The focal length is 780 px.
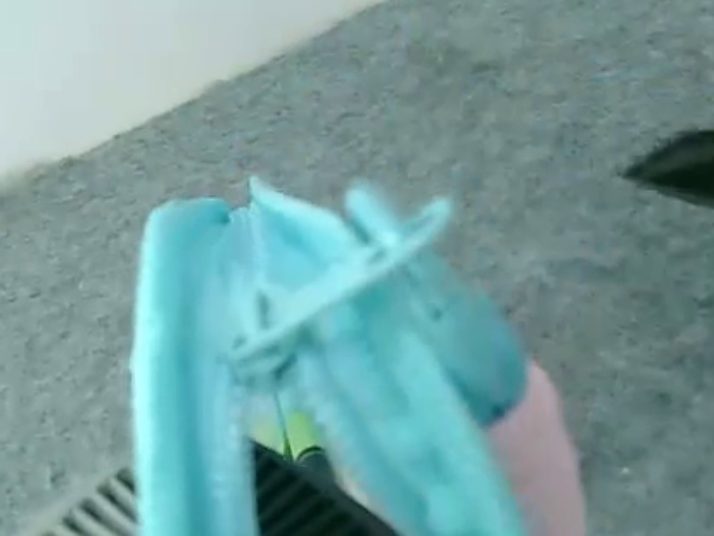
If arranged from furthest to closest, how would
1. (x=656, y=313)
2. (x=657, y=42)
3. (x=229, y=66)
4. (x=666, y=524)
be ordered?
1. (x=229, y=66)
2. (x=657, y=42)
3. (x=656, y=313)
4. (x=666, y=524)

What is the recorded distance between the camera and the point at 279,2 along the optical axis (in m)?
0.502

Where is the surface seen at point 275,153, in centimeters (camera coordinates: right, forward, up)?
(-4.4, 42.1, 6.2)

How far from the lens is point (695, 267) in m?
0.320

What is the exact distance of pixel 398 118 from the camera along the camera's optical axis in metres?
0.421

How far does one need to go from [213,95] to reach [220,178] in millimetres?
81

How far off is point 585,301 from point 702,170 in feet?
0.504

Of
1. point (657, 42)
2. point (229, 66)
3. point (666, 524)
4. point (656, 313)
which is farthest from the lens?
point (229, 66)

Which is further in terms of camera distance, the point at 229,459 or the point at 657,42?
the point at 657,42

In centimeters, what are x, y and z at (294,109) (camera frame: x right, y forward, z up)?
(-3.5, 44.4, 8.9)

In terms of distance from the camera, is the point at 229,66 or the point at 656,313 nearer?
the point at 656,313

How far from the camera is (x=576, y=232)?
13.49 inches

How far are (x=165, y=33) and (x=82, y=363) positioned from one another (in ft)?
0.738

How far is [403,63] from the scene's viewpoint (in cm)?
45.7

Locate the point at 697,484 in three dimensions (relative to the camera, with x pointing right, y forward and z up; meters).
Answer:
(0.108, 0.258, -0.069)

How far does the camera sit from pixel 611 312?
0.311m

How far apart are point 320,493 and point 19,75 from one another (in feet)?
1.310

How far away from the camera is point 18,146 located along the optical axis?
1.472 feet

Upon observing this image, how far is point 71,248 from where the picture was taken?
394 mm

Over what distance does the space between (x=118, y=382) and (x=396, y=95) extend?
218 mm

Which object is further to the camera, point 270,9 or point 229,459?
point 270,9

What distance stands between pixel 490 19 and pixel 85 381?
12.12 inches

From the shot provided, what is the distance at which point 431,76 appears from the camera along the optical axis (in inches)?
17.43
